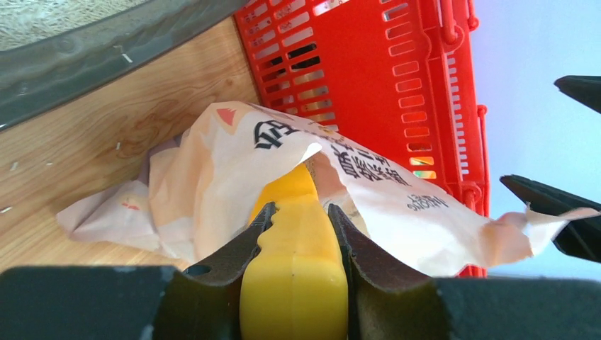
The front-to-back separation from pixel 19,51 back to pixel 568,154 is 396 millimetres.
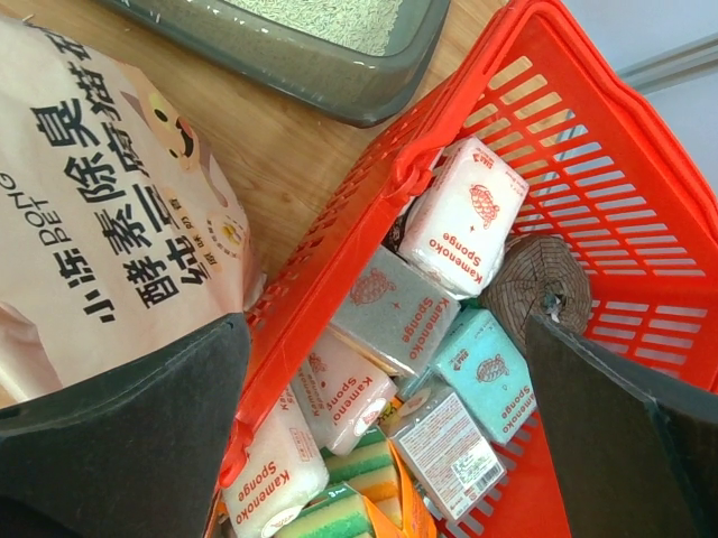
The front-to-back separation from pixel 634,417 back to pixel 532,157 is 299 millimetres.
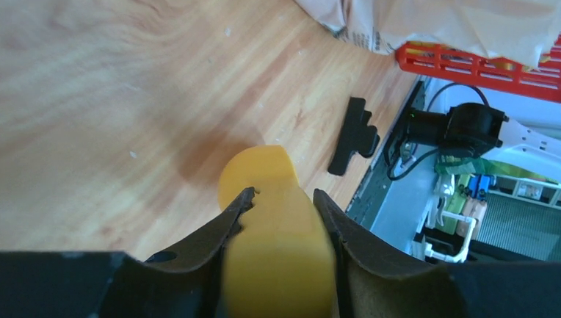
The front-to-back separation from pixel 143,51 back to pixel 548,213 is 4022 millimetres.
